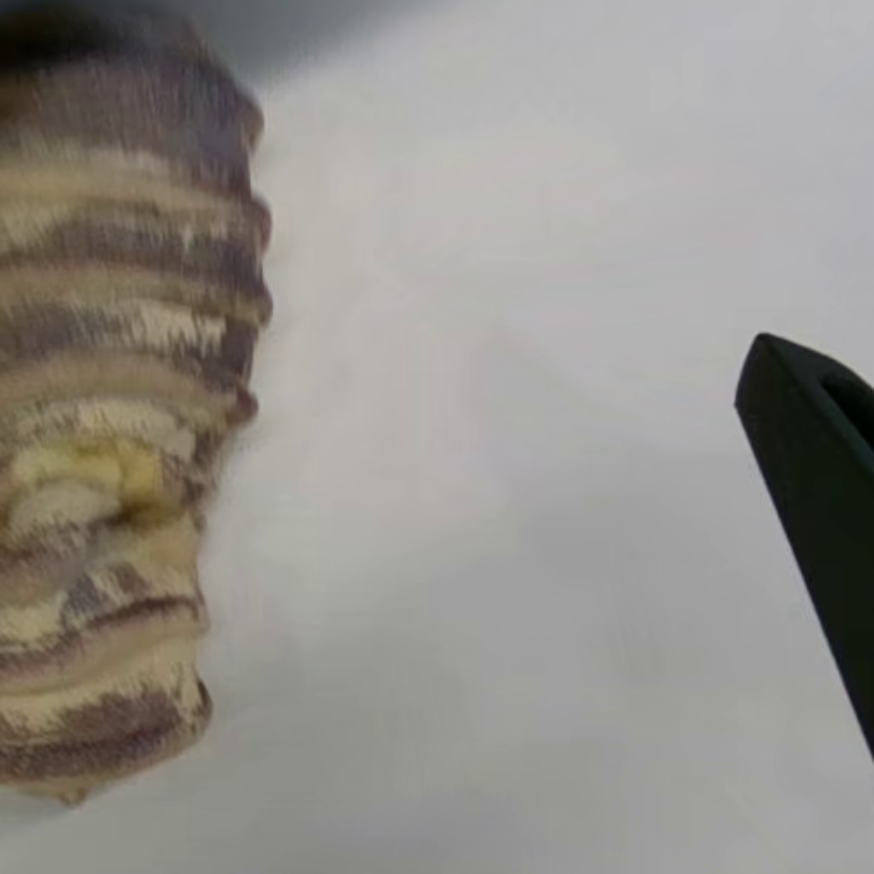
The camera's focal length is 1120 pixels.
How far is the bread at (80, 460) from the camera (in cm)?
20.7
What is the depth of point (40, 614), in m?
0.191
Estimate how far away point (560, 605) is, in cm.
24.7
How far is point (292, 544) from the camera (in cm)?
24.1
